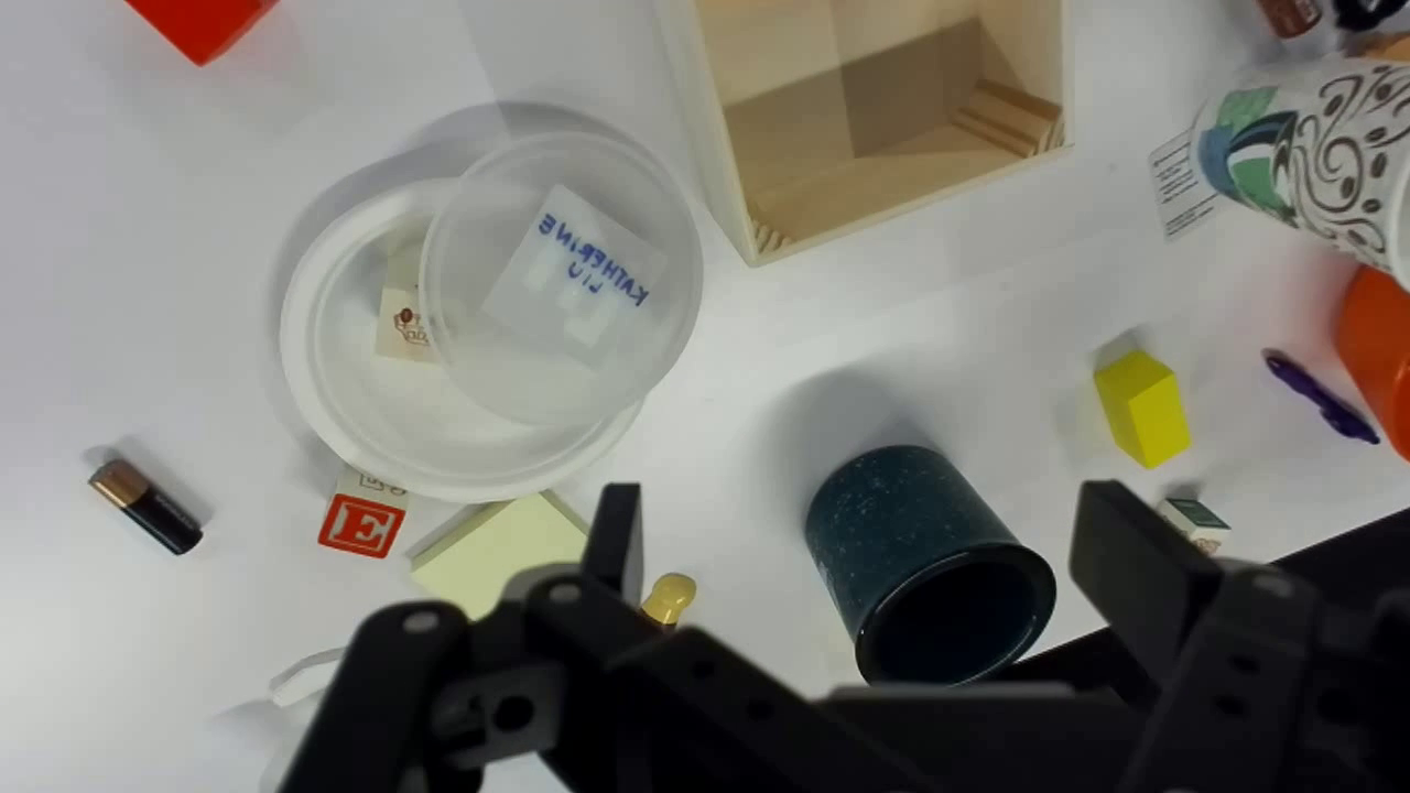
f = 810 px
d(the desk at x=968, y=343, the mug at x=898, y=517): 4.1 inches
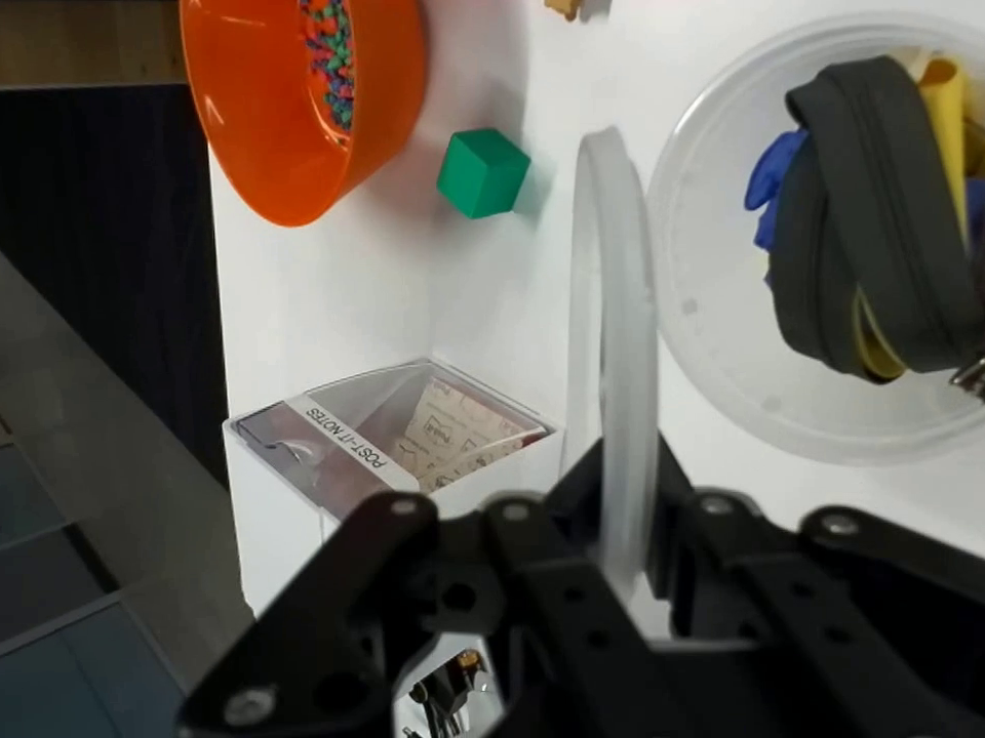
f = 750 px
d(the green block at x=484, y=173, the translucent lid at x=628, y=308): 9.1 inches
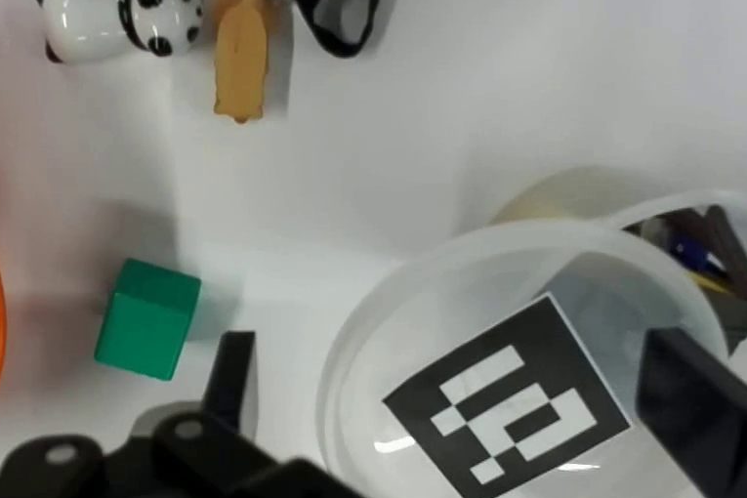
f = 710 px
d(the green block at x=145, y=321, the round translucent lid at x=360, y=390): 3.2 inches
